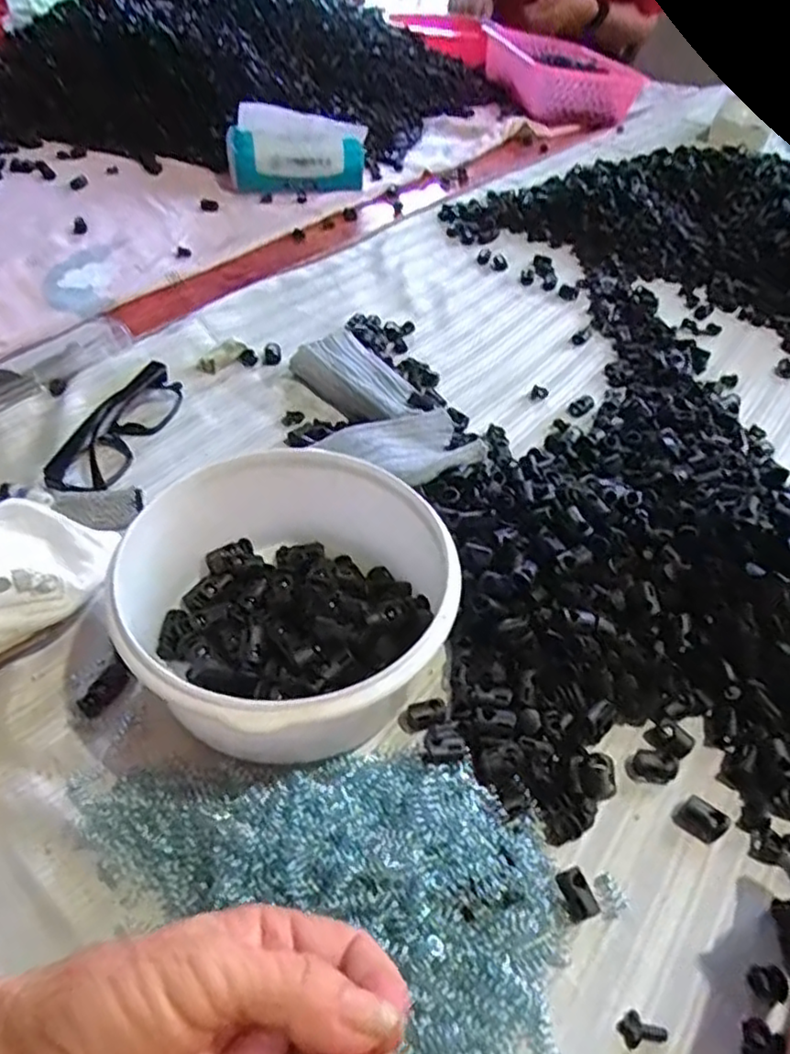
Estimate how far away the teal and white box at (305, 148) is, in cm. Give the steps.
Edges: (226, 145), (365, 157)
Actual span ≈ 18.3 cm
Apparent span = √((365 - 226)² + (157 - 145)²) = 140 px
Focal length ≈ 670 px
Distance from the camera = focal length · actual span / apparent span = 670 · 18.3 / 140 = 87.6 cm
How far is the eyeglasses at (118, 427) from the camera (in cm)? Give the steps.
Edges: (164, 364), (52, 491)
Actual span ≈ 12.0 cm
Apparent span = √((164 - 52)² + (491 - 364)²) = 169 px
Distance from the camera = focal length · actual span / apparent span = 670 · 12.0 / 169 = 47.6 cm
